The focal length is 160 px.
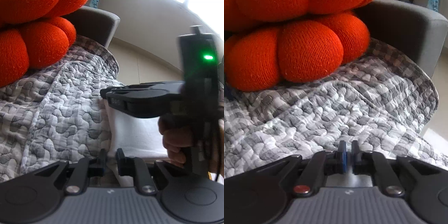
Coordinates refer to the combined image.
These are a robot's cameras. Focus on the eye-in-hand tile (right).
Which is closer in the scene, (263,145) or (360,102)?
(263,145)

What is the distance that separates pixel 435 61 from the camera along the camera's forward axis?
1.176ft

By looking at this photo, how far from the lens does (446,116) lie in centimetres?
73.5

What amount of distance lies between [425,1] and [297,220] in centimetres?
166.0

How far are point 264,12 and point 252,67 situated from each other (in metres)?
0.085

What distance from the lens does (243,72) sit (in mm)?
209

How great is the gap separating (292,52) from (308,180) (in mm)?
197

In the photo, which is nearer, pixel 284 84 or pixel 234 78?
pixel 234 78

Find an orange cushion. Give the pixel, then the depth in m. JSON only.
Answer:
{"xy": [296, 30], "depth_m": 0.225}

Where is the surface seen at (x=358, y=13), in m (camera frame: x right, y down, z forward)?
(0.054, -0.252, 0.342)

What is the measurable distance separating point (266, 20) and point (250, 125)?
0.539ft

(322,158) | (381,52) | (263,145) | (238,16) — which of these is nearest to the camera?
(322,158)

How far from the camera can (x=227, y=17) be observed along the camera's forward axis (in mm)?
183

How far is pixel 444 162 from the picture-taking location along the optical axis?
156 millimetres

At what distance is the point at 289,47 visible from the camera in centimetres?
21.4

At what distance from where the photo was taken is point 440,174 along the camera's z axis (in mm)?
56

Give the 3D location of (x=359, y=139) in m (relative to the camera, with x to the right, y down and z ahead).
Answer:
(0.027, 0.031, 0.177)

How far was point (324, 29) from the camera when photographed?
0.233 metres
